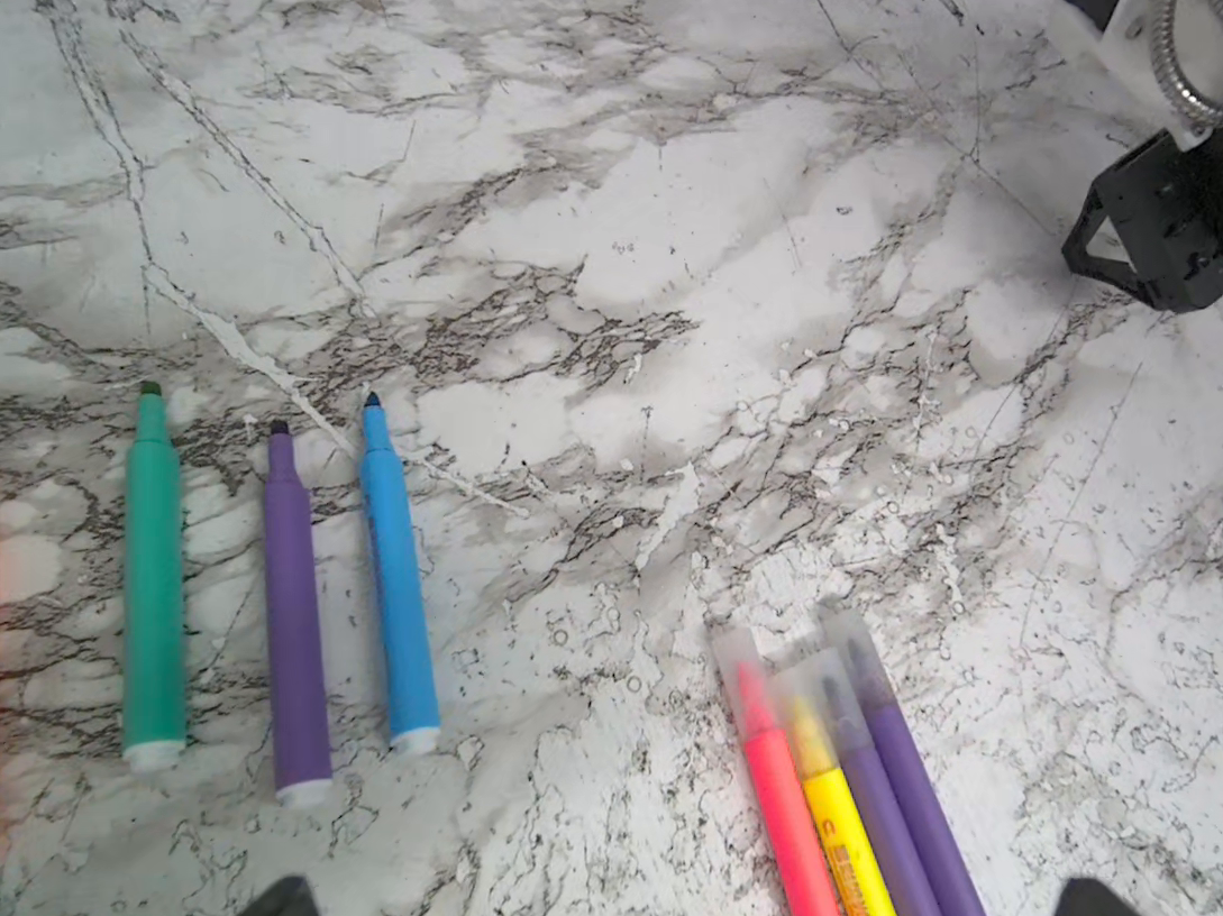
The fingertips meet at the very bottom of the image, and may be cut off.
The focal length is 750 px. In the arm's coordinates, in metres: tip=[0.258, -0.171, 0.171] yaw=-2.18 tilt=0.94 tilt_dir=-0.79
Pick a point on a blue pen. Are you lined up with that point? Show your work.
Blue pen: at (412, 701)
Spot straight below the gripper: (562, 892)
Offset right in the picture: about -0.051 m
Offset up in the picture: about 0.051 m
Picture right, in the arm's axes = (cos(yaw), sin(yaw)) = (cos(-2.18), sin(-2.18)) = (-0.572, -0.820)
Picture up, in the arm's axes = (-sin(yaw), cos(yaw)) = (0.820, -0.572)
Move = offset right * picture right + offset up * picture up = -0.051 * (-0.572, -0.820) + 0.051 * (0.820, -0.572) = (0.071, 0.013) m
New position = tip + move = (0.258, -0.171) + (0.071, 0.013) = (0.329, -0.158) m
Distance to move = sqrt(0.071^2 + 0.013^2) = 0.072 m
Lined up (within 0.02 m)? 0.072 >= 0.02, so no
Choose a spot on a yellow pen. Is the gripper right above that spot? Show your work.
Yellow pen: at (809, 723)
Spot straight below the gripper: (562, 892)
Offset right in the picture: about 0.082 m
Offset up in the picture: about 0.049 m
Picture right, in the arm's axes = (cos(yaw), sin(yaw)) = (cos(-2.18), sin(-2.18)) = (-0.572, -0.820)
Picture up, in the arm's axes = (-sin(yaw), cos(yaw)) = (0.820, -0.572)
Move = offset right * picture right + offset up * picture up = 0.082 * (-0.572, -0.820) + 0.049 * (0.820, -0.572) = (-0.007, -0.095) m
New position = tip + move = (0.258, -0.171) + (-0.007, -0.095) = (0.251, -0.266) m
Distance to move = sqrt((-0.007)^2 + (-0.095)^2) = 0.095 m
Lined up (within 0.02 m)? 0.095 >= 0.02, so no
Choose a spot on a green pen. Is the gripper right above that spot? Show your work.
Green pen: at (151, 466)
Spot straight below the gripper: (562, 892)
Offset right in the picture: about -0.142 m
Offset up in the picture: about 0.118 m
Picture right, in the arm's axes = (cos(yaw), sin(yaw)) = (cos(-2.18), sin(-2.18)) = (-0.572, -0.820)
Picture up, in the arm's axes = (-sin(yaw), cos(yaw)) = (0.820, -0.572)
Move = offset right * picture right + offset up * picture up = -0.142 * (-0.572, -0.820) + 0.118 * (0.820, -0.572) = (0.178, 0.049) m
New position = tip + move = (0.258, -0.171) + (0.178, 0.049) = (0.436, -0.122) m
Distance to move = sqrt(0.178^2 + 0.049^2) = 0.185 m
Lined up (within 0.02 m)? 0.185 >= 0.02, so no
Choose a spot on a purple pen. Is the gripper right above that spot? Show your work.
Purple pen: at (292, 574)
Spot straight below the gripper: (562, 892)
Offset right in the picture: about -0.094 m
Offset up in the picture: about 0.087 m
Picture right, in the arm's axes = (cos(yaw), sin(yaw)) = (cos(-2.18), sin(-2.18)) = (-0.572, -0.820)
Picture up, in the arm's axes = (-sin(yaw), cos(yaw)) = (0.820, -0.572)
Move = offset right * picture right + offset up * picture up = -0.094 * (-0.572, -0.820) + 0.087 * (0.820, -0.572) = (0.125, 0.027) m
New position = tip + move = (0.258, -0.171) + (0.125, 0.027) = (0.383, -0.144) m
Distance to move = sqrt(0.125^2 + 0.027^2) = 0.128 m
Lined up (within 0.02 m)? 0.128 >= 0.02, so no
